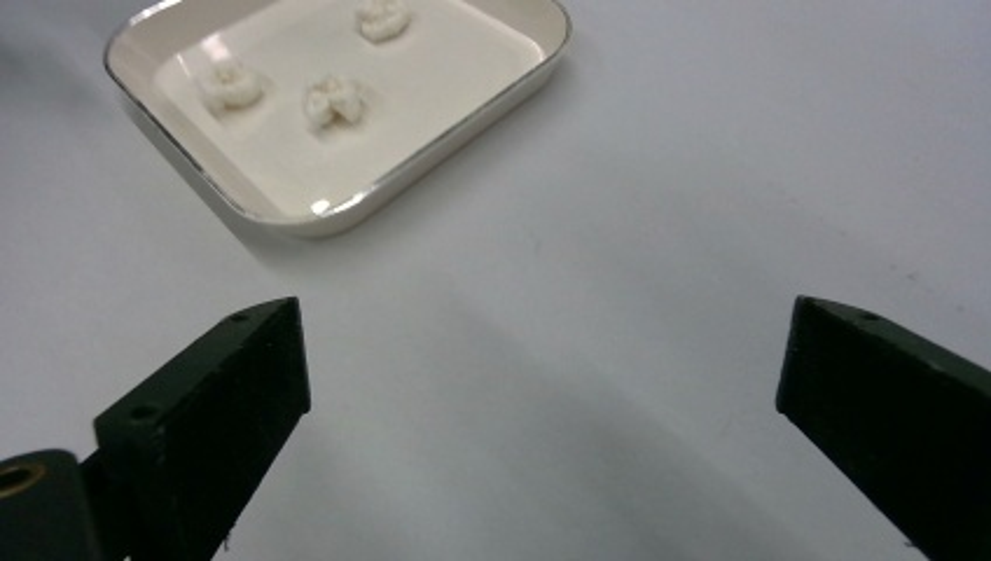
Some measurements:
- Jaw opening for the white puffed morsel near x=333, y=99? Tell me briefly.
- Around 0.8 inches, I'd say.
